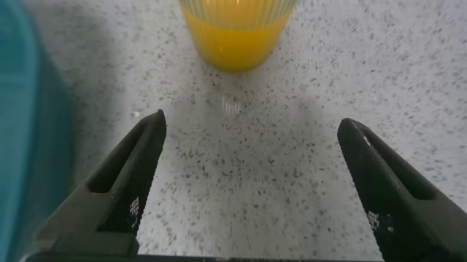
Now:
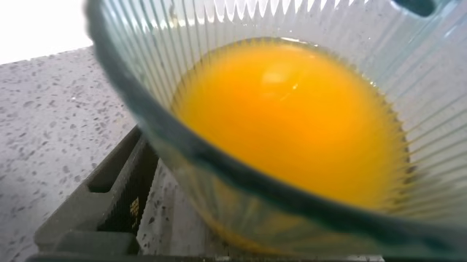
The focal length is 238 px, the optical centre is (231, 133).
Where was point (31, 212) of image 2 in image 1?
[100, 28]
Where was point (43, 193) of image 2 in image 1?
[105, 19]
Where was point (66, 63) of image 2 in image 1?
out of view
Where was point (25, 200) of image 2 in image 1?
[96, 21]
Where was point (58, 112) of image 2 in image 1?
out of view
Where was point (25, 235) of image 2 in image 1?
[99, 39]
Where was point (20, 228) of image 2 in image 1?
[96, 36]
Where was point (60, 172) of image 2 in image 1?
[113, 8]
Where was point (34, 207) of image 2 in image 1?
[101, 26]
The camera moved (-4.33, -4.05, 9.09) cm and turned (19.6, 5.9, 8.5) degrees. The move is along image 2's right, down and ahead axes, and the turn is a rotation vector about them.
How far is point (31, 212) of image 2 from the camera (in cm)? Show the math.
Match in image 1: (100, 28)
Lens distortion: small
Without the rotation = (100, 28) rotated by (-19.6, -5.9, -8.5) degrees = (69, 133)
Parallax in y = 133 - 212 = -79 px
Pixels from centre = 133 - 133 = 0 px
Depth = (focal length * move down - pixels from centre * move ahead) / parallax = (238 * (-4.05) - 0 * 9.09) / (-79) = (-963.9 - 0) / (-79) = -963.9 / (-79) = 12.2 cm
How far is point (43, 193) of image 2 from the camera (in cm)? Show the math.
Match in image 1: (105, 19)
Lens distortion: small
Without the rotation = (105, 19) rotated by (-19.6, -5.9, -8.5) degrees = (75, 124)
Parallax in y = 124 - 193 = -69 px
Pixels from centre = 124 - 133 = -9 px
Depth = (focal length * move down - pixels from centre * move ahead) / parallax = (238 * (-4.05) - (-9) * 9.09) / (-69) = (-963.9 - (-81.81)) / (-69) = -882.09 / (-69) = 12.8 cm
